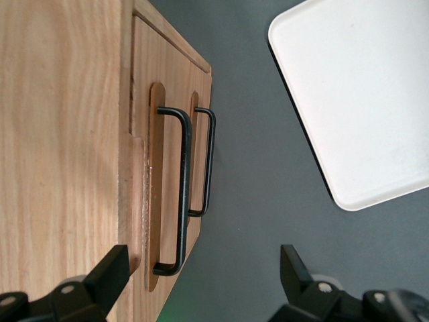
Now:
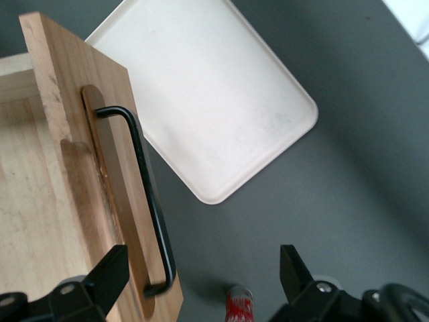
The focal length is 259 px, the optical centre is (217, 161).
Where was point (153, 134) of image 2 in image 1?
[312, 127]
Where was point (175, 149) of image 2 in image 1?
[328, 148]
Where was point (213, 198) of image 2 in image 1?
[347, 204]
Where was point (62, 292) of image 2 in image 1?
on the gripper
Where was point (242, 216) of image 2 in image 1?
[368, 229]
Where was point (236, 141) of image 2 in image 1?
[392, 159]
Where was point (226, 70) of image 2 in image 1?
[413, 86]
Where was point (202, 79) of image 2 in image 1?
[383, 88]
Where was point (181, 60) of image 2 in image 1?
[369, 63]
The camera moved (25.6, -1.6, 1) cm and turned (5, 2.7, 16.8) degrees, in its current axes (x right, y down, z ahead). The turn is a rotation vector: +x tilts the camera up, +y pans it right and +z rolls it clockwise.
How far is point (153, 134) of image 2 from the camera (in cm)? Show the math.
Match in image 1: (312, 127)
Lens distortion: small
Corrected for the turn = (312, 127) rotated by (-5, -2.7, -16.8) degrees = (287, 126)
Shift in x = 287 - 153 = 134 px
Pixels from centre = 287 - 217 = 70 px
Depth = (focal length * move right - pixels from centre * move ahead) / shift = (259 * 25.6 - 70 * 1) / 134 = (6630.4 - 70) / 134 = 6560.4 / 134 = 49.0 cm
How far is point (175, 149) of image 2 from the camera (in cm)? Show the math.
Match in image 1: (328, 148)
Lens distortion: small
Corrected for the turn = (328, 148) rotated by (-5, -2.7, -16.8) degrees = (308, 141)
Shift in x = 308 - 175 = 133 px
Pixels from centre = 308 - 217 = 91 px
Depth = (focal length * move right - pixels from centre * move ahead) / shift = (259 * 25.6 - 91 * 1) / 133 = (6630.4 - 91) / 133 = 6539.4 / 133 = 49.2 cm
